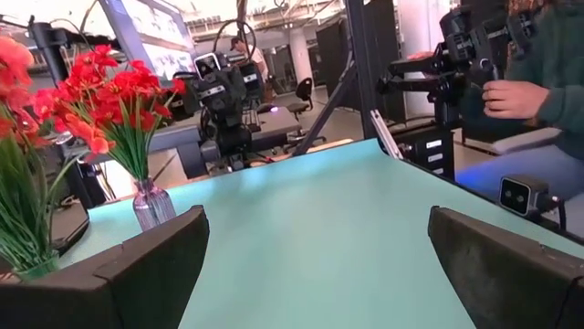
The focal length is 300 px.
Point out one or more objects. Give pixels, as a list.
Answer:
- seated person (538, 73)

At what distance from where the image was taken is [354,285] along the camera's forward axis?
0.344m

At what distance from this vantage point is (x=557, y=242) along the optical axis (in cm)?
33.7

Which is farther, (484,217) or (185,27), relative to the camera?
(185,27)

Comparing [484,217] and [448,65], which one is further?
[448,65]

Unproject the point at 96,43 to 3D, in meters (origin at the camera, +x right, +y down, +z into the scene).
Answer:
(-0.702, -0.438, 1.034)

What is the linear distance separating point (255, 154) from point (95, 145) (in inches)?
20.73

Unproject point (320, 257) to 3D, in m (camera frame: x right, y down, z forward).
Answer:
(0.036, 0.124, 0.407)

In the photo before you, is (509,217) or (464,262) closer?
(464,262)

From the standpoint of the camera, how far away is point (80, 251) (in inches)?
22.06

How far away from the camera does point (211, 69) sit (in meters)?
0.577

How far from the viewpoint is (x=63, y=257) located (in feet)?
1.816

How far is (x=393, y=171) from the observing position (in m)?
0.629

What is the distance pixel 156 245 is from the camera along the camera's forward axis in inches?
2.90

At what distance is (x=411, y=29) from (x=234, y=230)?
422.4 centimetres

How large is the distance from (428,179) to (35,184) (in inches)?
22.50

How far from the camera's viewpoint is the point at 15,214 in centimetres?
25.3

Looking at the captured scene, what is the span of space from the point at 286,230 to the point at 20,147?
0.348 meters
